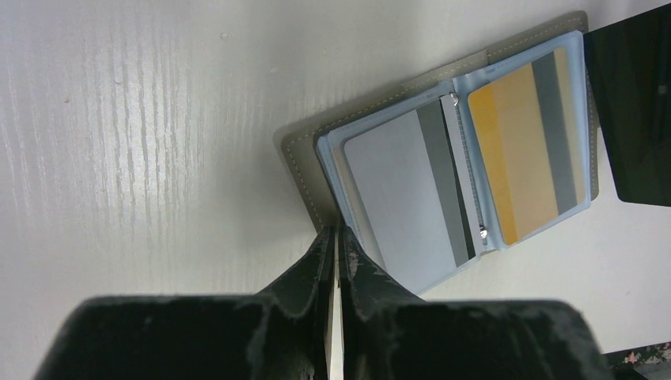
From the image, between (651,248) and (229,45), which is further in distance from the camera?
(651,248)

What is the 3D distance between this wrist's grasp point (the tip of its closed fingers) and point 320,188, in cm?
2.1

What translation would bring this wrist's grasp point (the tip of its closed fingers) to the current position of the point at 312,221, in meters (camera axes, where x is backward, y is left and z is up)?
(-0.006, 0.011, 0.005)

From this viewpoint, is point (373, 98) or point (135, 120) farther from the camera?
point (373, 98)

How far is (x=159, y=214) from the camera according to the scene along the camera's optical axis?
13.5 centimetres

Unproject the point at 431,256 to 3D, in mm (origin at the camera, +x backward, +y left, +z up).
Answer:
(-167, -44, -32)

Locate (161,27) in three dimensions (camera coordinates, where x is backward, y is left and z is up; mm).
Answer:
(-119, 63, 57)

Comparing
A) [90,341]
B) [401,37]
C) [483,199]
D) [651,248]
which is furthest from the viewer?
[651,248]

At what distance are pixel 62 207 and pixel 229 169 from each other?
0.061 m

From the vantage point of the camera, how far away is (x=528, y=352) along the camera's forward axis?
31 mm

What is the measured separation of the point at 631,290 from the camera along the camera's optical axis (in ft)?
0.812

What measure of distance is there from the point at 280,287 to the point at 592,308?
0.254 meters

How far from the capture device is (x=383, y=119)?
0.143 m

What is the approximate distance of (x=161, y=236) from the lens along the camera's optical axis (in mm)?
138

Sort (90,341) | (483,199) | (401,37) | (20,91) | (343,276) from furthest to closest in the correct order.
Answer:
(483,199) > (401,37) > (20,91) > (343,276) > (90,341)

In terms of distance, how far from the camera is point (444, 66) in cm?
15.4

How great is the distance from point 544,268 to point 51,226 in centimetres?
25.2

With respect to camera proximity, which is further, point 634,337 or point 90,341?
point 634,337

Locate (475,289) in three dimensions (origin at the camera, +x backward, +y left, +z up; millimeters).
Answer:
(-199, -79, -57)

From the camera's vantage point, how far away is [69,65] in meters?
0.114

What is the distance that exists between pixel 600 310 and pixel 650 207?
7.9cm

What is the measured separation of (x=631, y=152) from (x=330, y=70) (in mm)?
154

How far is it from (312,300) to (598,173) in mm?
210

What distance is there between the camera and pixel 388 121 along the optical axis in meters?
0.143

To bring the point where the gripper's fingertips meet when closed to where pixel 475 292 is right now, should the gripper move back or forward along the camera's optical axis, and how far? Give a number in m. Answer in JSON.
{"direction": "forward", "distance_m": 0.050}

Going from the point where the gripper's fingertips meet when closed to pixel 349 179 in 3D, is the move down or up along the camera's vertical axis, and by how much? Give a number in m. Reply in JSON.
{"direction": "up", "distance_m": 0.024}

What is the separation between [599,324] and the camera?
247 millimetres
